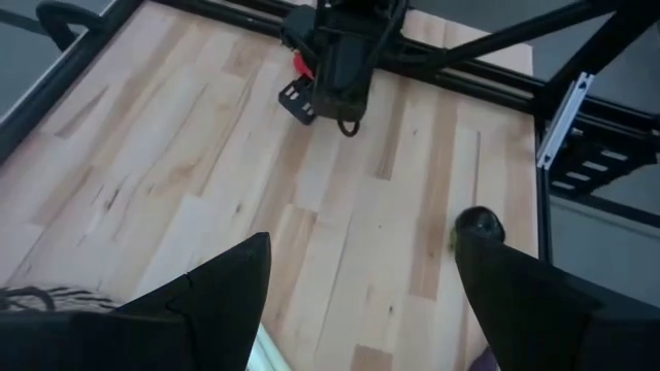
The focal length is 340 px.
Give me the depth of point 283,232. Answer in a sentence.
Seen from the camera, point 283,232 lies at a depth of 438 mm.

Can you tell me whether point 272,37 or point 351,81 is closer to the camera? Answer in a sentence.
Between point 272,37 and point 351,81, the one more in the foreground is point 351,81.

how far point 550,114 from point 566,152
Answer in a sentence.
distance from point 550,114 to point 566,152 is roughly 108 mm

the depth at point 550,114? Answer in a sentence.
Relative to the camera, point 550,114 sits at a depth of 581 mm.

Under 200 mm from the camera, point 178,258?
no

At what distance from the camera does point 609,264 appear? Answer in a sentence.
In this image, the depth of point 609,264 is roughly 1382 mm.

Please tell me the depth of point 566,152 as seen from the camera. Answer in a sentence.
The estimated depth of point 566,152 from the camera is 638 mm.

